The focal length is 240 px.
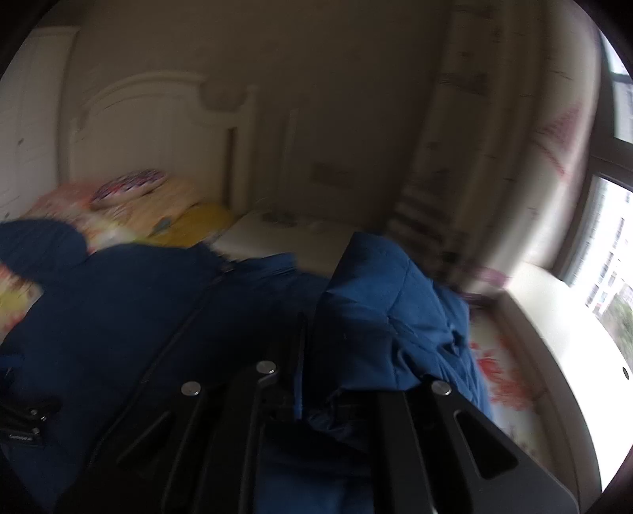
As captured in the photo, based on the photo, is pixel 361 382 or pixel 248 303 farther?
pixel 248 303

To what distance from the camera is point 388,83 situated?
0.805 meters

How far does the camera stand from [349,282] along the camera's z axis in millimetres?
119

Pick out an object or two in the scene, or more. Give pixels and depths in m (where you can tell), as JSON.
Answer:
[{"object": "window ledge", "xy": [554, 336]}, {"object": "nightstand", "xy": [285, 233], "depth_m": 0.913}]

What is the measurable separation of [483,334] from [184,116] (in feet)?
4.452

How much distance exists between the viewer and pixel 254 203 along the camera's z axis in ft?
3.638

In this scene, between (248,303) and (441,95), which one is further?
(441,95)

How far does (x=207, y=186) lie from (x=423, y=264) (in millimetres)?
1005

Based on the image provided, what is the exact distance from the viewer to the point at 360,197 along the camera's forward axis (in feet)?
3.511

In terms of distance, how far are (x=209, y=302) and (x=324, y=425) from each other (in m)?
0.240

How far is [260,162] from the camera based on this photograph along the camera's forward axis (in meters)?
1.018

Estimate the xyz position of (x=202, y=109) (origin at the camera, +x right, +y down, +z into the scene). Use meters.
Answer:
(-0.526, -0.703, 0.886)

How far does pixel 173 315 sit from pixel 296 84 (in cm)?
101.5

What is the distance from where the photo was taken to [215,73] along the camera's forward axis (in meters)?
0.812

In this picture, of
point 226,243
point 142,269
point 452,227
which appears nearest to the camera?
point 142,269

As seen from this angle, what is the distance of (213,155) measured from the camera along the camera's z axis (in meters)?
0.994

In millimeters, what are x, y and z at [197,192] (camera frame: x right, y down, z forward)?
(-566, -327, 1040)

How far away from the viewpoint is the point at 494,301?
388 mm
